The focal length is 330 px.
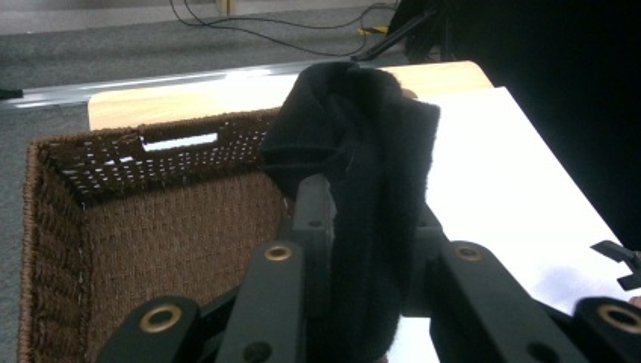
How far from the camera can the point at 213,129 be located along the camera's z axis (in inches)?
14.58

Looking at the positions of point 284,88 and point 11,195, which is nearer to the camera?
point 284,88

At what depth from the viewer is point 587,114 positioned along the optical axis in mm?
1073

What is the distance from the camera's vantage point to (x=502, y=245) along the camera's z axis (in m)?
0.533

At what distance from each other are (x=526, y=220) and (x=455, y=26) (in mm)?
1360

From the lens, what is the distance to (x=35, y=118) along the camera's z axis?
45.03 inches

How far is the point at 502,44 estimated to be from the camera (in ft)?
4.485

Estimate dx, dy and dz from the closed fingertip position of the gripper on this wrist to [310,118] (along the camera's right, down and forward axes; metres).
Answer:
(-0.014, -0.032, 0.014)

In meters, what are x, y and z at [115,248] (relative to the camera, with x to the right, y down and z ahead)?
(-0.237, 0.077, 0.376)

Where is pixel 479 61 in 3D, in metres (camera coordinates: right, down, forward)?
(0.731, -0.554, 1.500)

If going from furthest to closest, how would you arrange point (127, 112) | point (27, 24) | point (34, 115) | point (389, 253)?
1. point (27, 24)
2. point (34, 115)
3. point (127, 112)
4. point (389, 253)

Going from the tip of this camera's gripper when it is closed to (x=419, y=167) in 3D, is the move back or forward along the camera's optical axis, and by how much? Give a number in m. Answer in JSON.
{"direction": "back", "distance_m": 0.037}

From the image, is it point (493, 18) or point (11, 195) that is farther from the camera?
point (493, 18)

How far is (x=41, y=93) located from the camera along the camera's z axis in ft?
3.797

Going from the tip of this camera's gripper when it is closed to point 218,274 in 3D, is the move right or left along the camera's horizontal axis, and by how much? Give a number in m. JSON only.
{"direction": "left", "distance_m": 0.132}

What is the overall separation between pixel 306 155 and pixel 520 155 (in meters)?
0.658

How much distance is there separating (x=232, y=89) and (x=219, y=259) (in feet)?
0.978

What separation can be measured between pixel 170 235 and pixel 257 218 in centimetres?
10.8

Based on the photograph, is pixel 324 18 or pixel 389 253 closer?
pixel 389 253

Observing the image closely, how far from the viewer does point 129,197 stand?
1.334ft

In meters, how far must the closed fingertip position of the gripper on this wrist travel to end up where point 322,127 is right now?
0.032

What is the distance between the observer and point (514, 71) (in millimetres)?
1328

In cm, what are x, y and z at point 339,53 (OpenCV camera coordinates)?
(9.5, -65.9, 168.5)

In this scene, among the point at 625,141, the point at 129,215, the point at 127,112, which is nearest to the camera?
the point at 129,215

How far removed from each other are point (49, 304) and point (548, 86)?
4.830 ft

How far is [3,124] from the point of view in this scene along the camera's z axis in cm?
110.7

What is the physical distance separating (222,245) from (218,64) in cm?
124.1
